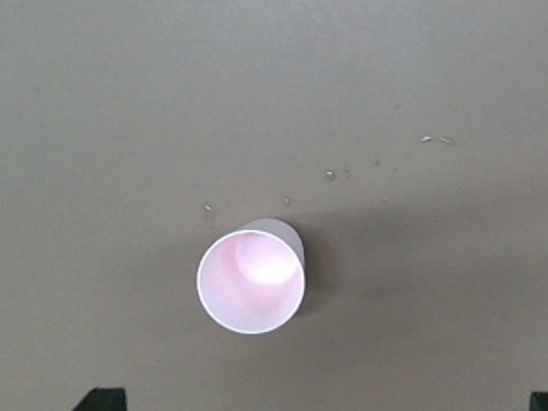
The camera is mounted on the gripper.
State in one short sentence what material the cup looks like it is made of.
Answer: The cup looks like it is made of paper or thin plastic.
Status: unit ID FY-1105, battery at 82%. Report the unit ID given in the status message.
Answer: FY-1105
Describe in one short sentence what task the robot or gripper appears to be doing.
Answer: It seems to be getting ready to pick up a cup, or to clean up the drops near it.
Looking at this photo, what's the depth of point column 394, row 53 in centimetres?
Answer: 52.6
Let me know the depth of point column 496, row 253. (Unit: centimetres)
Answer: 54.6
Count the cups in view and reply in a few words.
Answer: One cup
